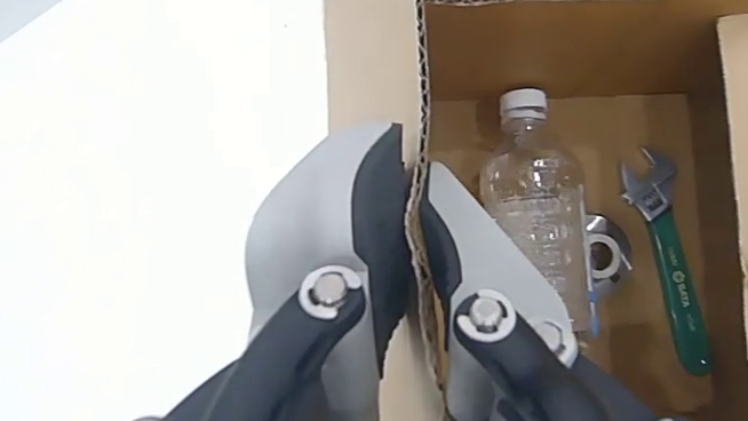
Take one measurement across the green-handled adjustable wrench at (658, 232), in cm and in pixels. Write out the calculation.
True size ≈ 14.3 cm
Edges: (643, 148), (684, 368)
Apparent size = sqrt((684 - 643)^2 + (368 - 148)^2) = 224 px
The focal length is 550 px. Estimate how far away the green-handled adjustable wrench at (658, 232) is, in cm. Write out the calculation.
Distance from the camera = focal length * true size / apparent size = 550 * 14.3 / 224 = 35.1 cm
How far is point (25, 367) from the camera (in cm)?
44.0
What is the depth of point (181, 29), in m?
0.468
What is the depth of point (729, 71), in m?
0.265
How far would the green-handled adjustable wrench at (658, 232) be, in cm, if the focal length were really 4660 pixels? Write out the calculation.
Distance from the camera = focal length * true size / apparent size = 4660 * 14.3 / 224 = 297.5 cm
